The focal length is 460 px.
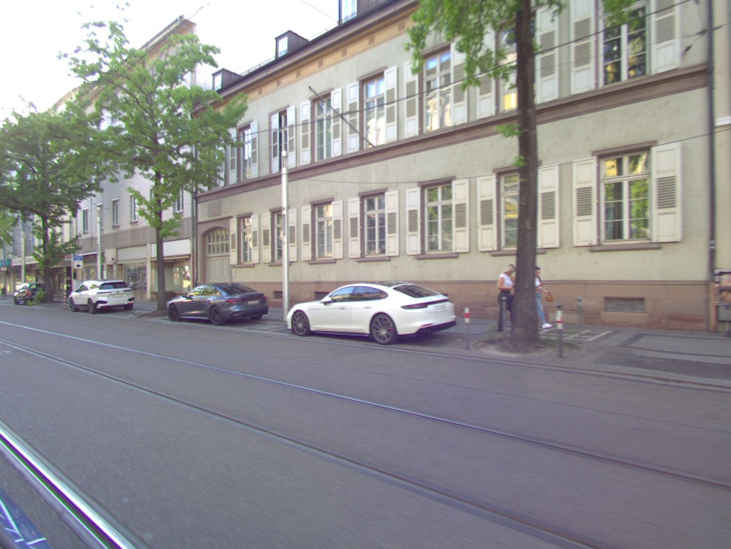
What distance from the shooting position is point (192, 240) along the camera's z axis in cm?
2656

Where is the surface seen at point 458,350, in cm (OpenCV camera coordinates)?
(193, 152, 951)

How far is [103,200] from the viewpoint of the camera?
35.7 metres

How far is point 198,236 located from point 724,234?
23935 mm

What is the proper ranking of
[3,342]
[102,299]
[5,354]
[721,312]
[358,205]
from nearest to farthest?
[5,354] < [721,312] < [3,342] < [358,205] < [102,299]

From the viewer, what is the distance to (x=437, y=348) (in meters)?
9.85

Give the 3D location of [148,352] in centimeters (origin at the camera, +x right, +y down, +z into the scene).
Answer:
(-470, 164, 991)

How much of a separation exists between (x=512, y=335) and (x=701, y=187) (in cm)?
598

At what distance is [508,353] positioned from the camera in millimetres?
9195

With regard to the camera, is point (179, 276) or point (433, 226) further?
point (179, 276)

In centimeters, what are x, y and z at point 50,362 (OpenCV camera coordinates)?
(-601, 162, 870)

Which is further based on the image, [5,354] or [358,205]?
[358,205]

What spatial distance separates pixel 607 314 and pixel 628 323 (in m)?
0.54

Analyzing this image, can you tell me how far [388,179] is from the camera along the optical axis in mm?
17160

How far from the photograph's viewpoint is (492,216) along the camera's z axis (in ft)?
47.2

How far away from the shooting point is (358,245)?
1812cm

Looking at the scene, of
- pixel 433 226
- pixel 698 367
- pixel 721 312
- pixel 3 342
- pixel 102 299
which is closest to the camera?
pixel 698 367

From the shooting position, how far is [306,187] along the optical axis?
2018cm

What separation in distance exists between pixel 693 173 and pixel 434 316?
23.6 feet

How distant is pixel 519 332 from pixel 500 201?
15.3 feet

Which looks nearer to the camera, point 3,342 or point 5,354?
point 5,354

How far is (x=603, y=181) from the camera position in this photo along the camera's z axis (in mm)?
12545

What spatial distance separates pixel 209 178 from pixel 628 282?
2165 centimetres
